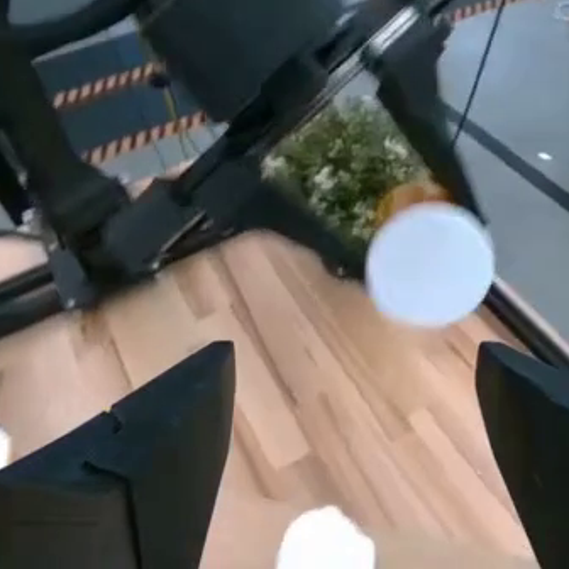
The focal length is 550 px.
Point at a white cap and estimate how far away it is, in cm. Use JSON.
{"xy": [429, 275], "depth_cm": 20.2}
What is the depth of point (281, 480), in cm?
51.8
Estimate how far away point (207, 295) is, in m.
0.67
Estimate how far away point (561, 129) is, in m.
2.17
